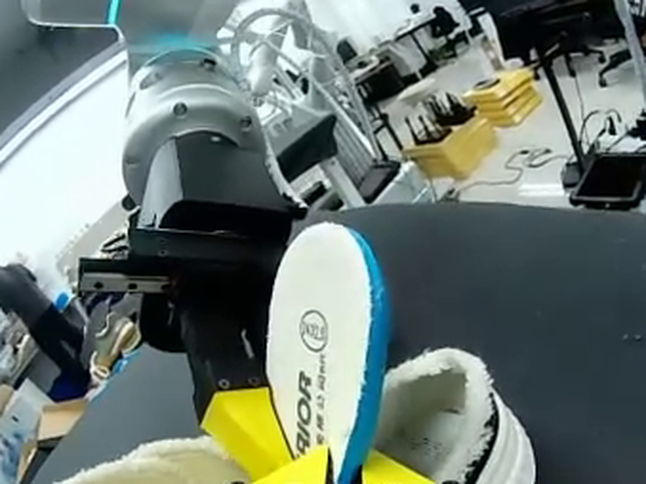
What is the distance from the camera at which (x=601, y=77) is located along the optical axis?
2149mm

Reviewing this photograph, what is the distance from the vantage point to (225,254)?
16.8cm

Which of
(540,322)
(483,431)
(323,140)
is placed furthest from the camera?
(323,140)

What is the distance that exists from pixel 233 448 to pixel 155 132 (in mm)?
182

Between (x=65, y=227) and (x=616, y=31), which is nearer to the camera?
(x=616, y=31)

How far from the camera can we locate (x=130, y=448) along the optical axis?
34.4cm

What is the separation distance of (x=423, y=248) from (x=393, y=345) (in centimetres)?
10.1

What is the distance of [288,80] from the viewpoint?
1913 millimetres

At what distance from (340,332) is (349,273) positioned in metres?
0.016

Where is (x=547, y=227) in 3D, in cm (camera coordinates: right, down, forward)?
(15.2, -1.4, 24.4)

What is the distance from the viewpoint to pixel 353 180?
188.5 centimetres

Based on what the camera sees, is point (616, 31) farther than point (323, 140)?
Yes

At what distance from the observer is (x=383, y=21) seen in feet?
17.711

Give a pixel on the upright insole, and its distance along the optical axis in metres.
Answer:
(326, 332), 0.107 metres

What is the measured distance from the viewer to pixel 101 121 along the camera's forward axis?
160.41 inches

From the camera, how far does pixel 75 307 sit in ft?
11.987

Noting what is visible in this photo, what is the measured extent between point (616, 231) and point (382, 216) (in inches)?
9.59

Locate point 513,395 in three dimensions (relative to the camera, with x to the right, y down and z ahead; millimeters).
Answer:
(90, 70, 164)
